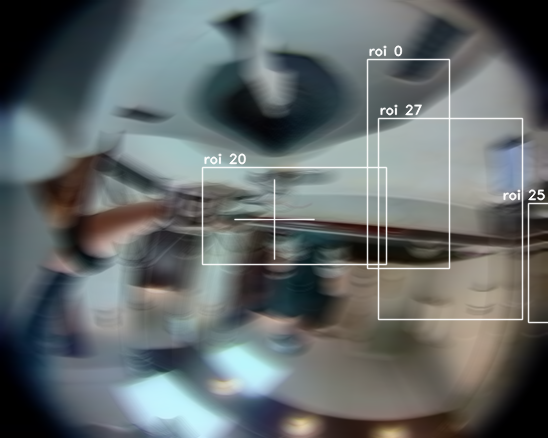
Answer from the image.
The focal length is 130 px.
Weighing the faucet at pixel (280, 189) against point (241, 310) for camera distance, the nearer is the faucet at pixel (280, 189).
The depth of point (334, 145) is 24.0 centimeters.
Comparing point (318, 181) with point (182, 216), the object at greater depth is point (318, 181).
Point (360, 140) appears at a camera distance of 20.6 centimeters.
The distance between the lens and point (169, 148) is 31.5 centimeters.
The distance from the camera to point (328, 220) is 38.2 centimeters.
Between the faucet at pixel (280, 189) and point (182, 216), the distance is 24.9 centimeters.
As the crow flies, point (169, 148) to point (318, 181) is 48.7 centimeters.
